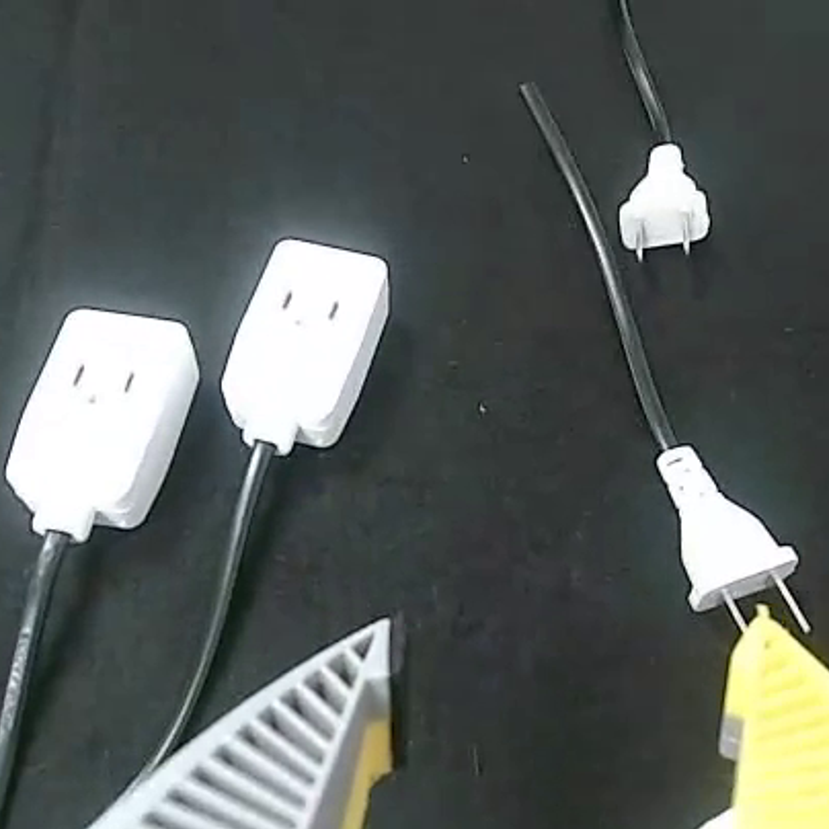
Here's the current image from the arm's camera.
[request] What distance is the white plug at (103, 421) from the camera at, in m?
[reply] Approx. 0.210m
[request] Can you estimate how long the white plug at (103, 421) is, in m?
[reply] Approx. 0.054m
